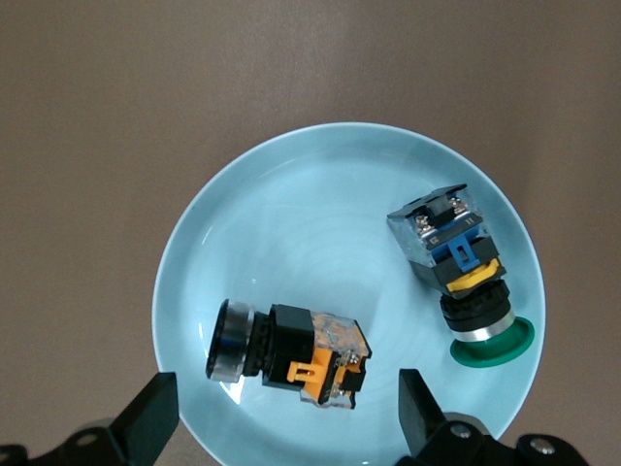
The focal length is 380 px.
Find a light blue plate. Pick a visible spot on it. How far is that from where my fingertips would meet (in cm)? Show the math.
Where the fingertips would meet: pixel (289, 379), depth ≈ 16.4 cm
Light blue plate: pixel (287, 228), depth ≈ 18.9 cm
Ahead = object depth - fingertip depth = 18.9 - 16.4 = 2.5 cm
Right of the fingertips ≈ -0.3 cm
Down from the fingertips ≈ -6.7 cm
Total distance = sqrt(ahead^2 + right^2 + down^2) = sqrt(2.5^2 + (-0.3)^2 + (-6.7)^2) = 7.2 cm
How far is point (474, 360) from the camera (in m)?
0.17
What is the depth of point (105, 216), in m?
0.19
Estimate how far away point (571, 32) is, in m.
0.19
